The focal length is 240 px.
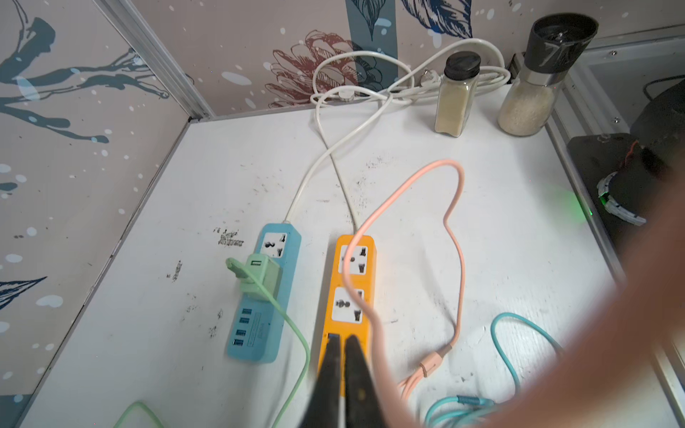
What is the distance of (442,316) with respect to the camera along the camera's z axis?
27.0 cm

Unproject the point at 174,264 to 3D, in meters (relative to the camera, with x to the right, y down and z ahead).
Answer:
(-0.265, 0.083, 0.384)

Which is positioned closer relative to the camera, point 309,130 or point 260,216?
point 260,216

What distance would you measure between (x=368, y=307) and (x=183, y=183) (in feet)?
1.415

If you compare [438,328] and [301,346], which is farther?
[301,346]

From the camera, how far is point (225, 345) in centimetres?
30.5

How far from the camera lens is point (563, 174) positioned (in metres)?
0.321

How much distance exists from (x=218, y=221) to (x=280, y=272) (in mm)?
182

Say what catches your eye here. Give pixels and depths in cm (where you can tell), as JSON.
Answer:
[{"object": "blue power strip", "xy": [258, 333], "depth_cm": 27.3}, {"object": "orange power strip", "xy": [356, 260]}, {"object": "pink cable", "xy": [447, 221]}, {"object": "green charger", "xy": [261, 275], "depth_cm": 25.7}]

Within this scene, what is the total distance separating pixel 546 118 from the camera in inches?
13.61

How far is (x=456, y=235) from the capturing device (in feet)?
1.021

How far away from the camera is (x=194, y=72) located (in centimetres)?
55.9

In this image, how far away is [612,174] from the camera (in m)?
0.292

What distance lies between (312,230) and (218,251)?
6.04 inches

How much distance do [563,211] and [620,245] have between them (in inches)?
2.30

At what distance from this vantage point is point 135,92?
50.0 cm

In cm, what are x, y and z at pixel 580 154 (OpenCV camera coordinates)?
(32.2, -6.9, 32.2)

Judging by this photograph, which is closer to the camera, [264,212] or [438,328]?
[438,328]
